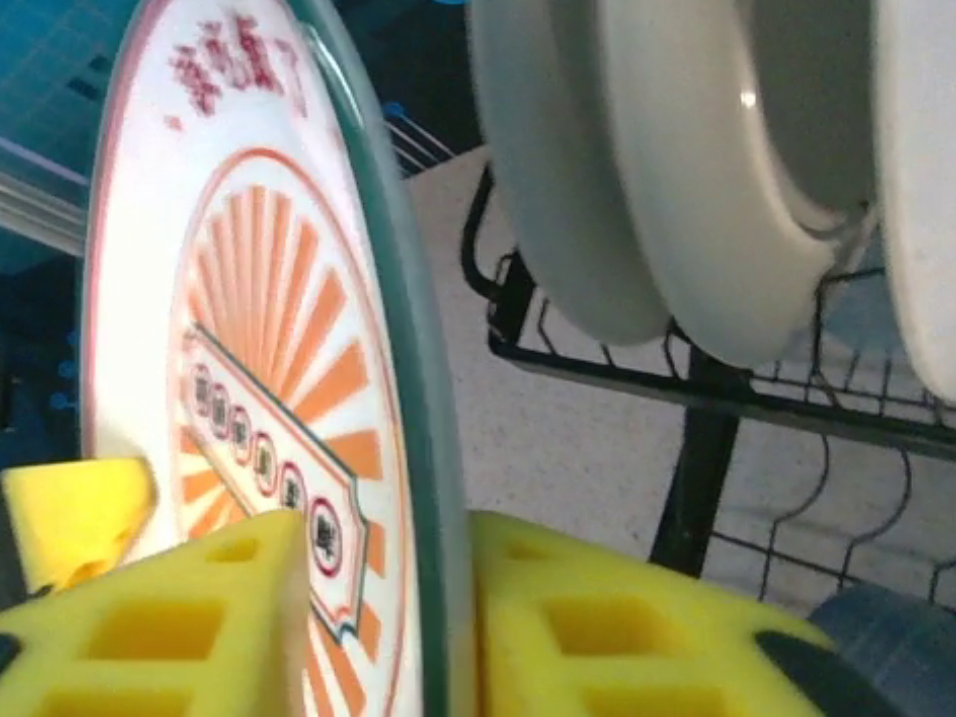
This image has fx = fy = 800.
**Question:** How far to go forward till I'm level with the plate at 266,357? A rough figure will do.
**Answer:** roughly 7 cm

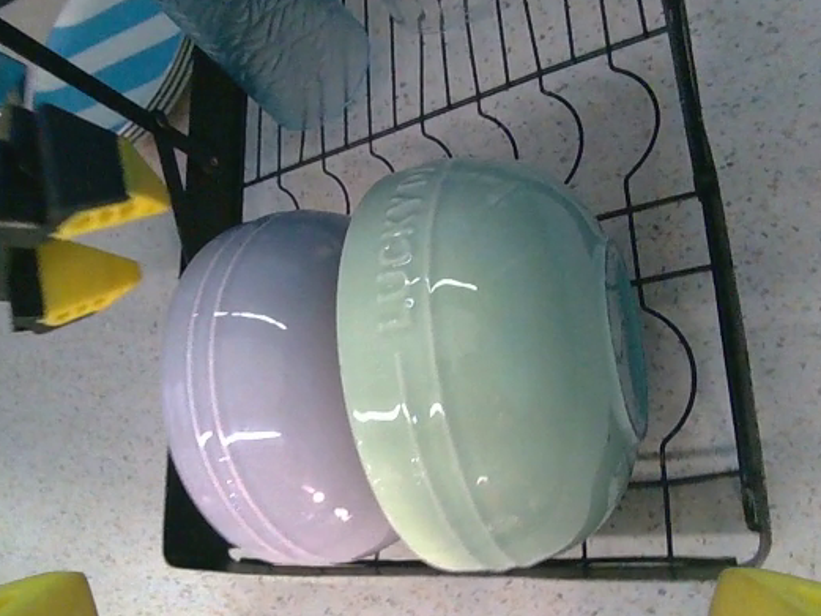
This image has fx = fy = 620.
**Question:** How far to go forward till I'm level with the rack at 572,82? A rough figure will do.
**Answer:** roughly 30 cm

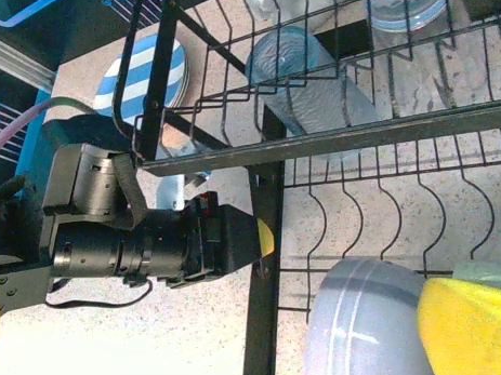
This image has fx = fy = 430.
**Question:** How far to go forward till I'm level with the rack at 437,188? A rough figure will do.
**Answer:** roughly 27 cm

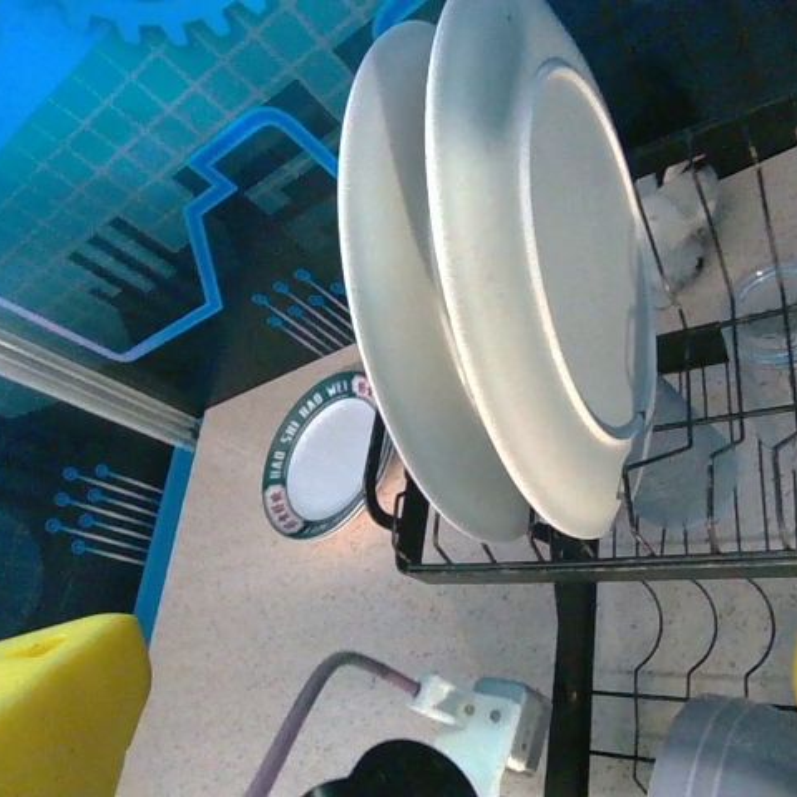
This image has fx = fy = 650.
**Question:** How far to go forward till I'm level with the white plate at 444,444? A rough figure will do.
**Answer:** roughly 11 cm

